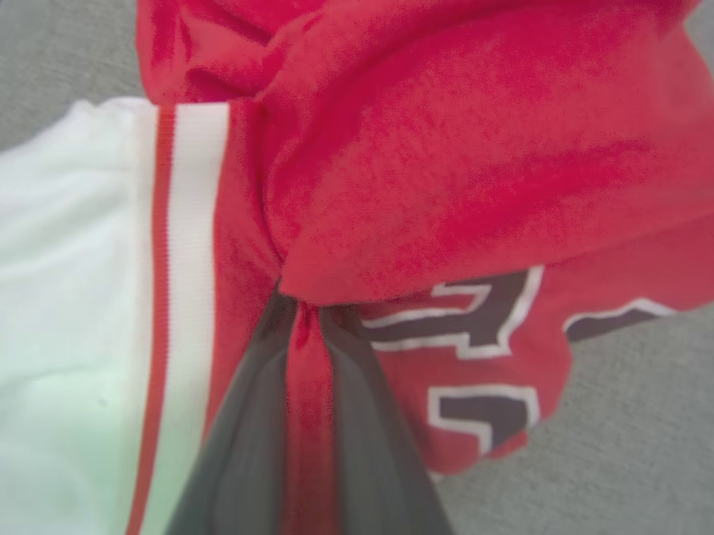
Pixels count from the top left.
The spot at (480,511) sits 5 inches from the camera.
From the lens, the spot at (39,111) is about 5 inches away.
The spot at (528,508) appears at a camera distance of 5 inches.
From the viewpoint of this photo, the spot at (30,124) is 5 inches away.
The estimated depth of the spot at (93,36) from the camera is 5 inches.
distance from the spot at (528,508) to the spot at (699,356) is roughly 3 inches
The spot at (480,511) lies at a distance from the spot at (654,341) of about 3 inches.
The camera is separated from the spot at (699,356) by 5 inches.
